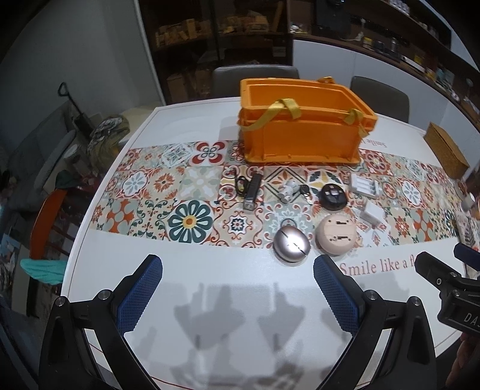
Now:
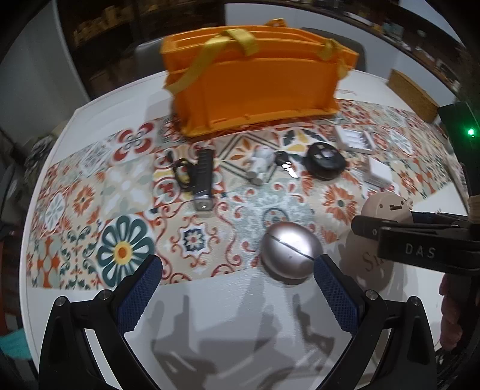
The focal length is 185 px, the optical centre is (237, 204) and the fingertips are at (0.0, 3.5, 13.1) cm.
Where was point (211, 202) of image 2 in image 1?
[253, 206]
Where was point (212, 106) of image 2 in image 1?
[267, 145]
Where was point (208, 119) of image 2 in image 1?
[263, 152]
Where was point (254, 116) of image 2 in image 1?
[295, 156]
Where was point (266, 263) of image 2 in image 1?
[275, 248]
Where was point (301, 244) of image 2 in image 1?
[300, 243]
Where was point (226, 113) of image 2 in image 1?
[276, 151]
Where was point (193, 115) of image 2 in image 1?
[254, 148]
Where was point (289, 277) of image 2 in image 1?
[287, 259]
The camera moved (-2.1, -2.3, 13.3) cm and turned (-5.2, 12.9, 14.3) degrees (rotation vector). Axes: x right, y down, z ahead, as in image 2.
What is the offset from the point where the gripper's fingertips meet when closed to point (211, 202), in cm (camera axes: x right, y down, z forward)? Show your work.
Match in image 1: (253, 206)
Lens distortion: too large to triangulate
Depth by eye ≈ 19.3 cm
Right of the camera = (x - centre x) · depth / focal length = (211 - 237) · 19.3 / 185 = -2.7 cm
Down from the camera = (y - centre y) · depth / focal length = (202 - 204) · 19.3 / 185 = -0.2 cm
Offset = (right, down, depth) - fingertips = (-2.7, -0.2, 19.3) - (0.0, 3.5, 13.1) = (-2.7, -3.7, 6.2) cm
Between the fingers? no
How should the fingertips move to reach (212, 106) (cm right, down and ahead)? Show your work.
Match in image 1: (267, 145)
Lens distortion: too large to triangulate
Depth by eye ≈ 23.0 cm
Right of the camera ≈ -3.6 cm
Down from the camera ≈ -13.6 cm
Offset = (right, down, depth) - fingertips = (-3.6, -13.6, 23.0) - (0.0, 3.5, 13.1) = (-3.6, -17.1, 9.9) cm
Between the fingers? no
